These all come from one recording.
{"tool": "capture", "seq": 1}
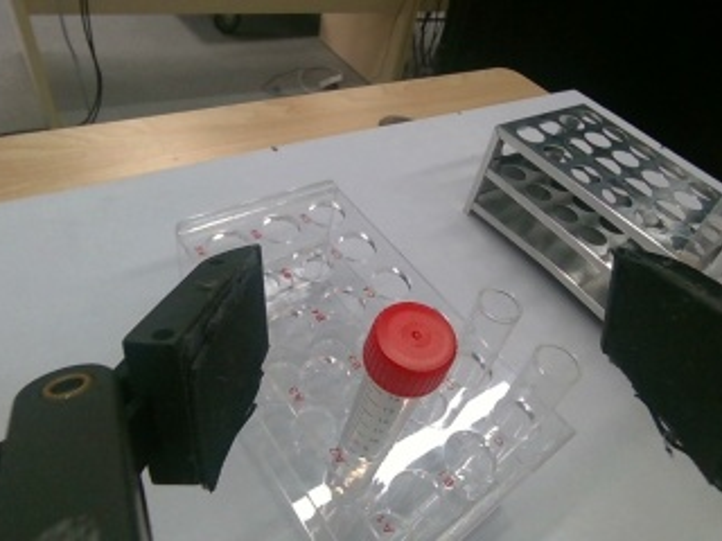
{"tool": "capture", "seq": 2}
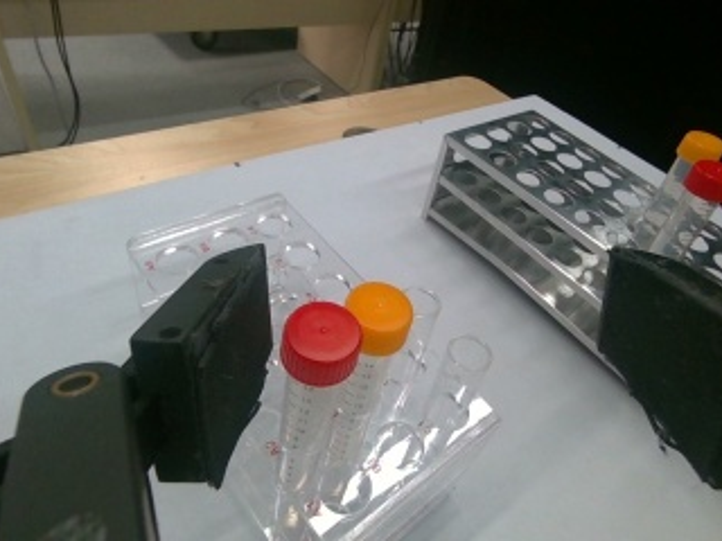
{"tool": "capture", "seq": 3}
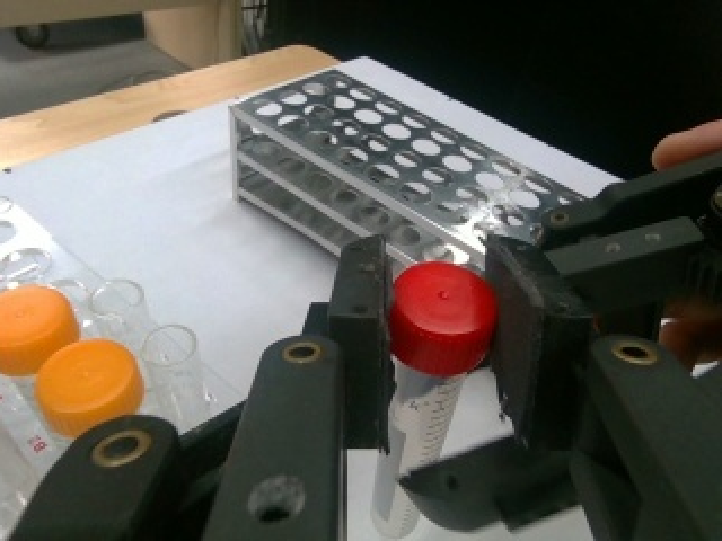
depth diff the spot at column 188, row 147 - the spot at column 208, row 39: -142.0 centimeters
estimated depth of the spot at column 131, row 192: 34.8 centimeters
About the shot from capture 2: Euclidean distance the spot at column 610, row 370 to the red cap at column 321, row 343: 24.5 centimeters
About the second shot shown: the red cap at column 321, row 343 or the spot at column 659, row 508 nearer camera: The red cap at column 321, row 343
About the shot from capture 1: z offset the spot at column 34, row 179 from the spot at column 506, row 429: 17.5 centimeters
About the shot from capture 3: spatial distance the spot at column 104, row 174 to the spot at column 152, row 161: 3.5 centimeters
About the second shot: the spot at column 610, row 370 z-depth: 29.9 centimeters
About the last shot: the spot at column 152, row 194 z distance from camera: 35.0 centimeters
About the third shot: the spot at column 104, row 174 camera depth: 35.8 centimeters
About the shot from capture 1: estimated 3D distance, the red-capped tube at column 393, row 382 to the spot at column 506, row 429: 7.3 centimeters
